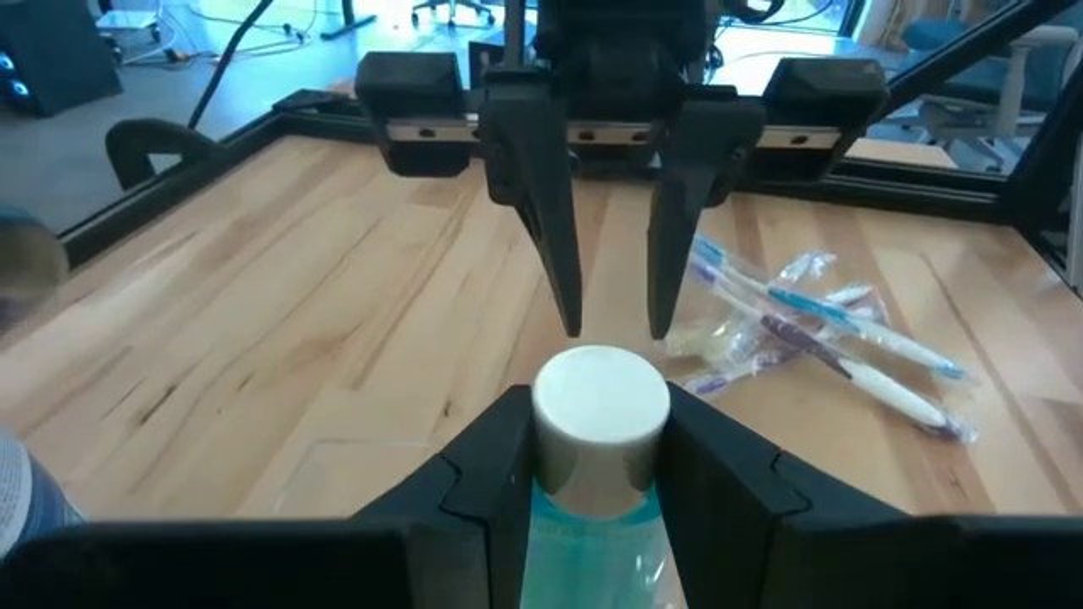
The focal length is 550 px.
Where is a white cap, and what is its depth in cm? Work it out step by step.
Location: (599, 395)
Edge pixels: (600, 345), (600, 516)
Span in the image = 516 - 345 = 171 px
True span: about 2.9 cm
Depth = focal length * true span / span in the image = 550 * 2.9 / 171 = 9.3 cm
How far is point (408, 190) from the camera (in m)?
0.498
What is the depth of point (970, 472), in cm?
28.2
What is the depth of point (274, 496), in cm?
25.5
